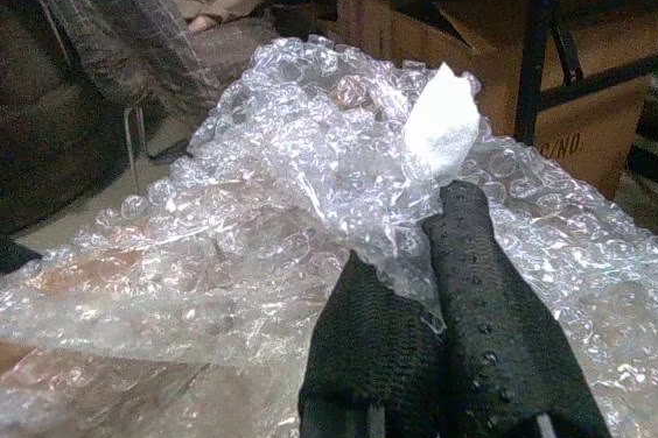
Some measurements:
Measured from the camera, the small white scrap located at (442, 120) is 8.7 cm away.
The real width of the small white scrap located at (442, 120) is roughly 1.3 cm.
